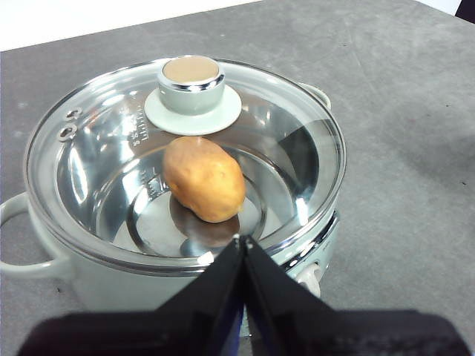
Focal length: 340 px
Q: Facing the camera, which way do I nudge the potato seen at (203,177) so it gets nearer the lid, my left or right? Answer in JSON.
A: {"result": "right"}
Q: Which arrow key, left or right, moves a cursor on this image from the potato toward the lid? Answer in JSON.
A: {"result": "left"}
